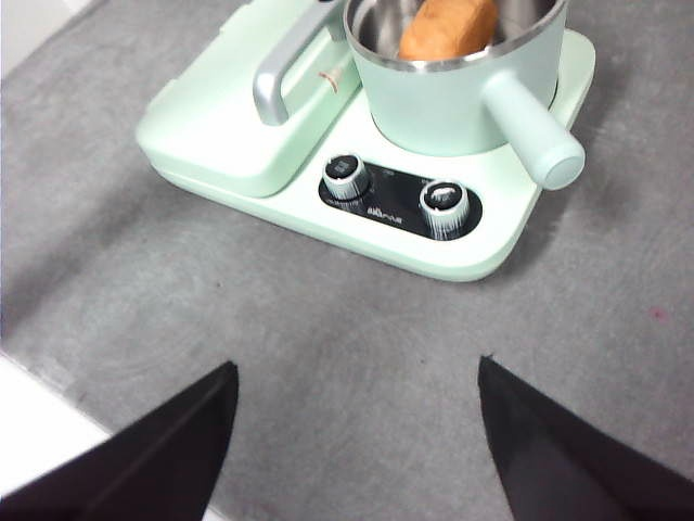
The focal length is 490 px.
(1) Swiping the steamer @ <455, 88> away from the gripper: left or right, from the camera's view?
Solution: right
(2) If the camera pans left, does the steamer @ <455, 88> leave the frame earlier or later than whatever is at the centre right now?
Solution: earlier
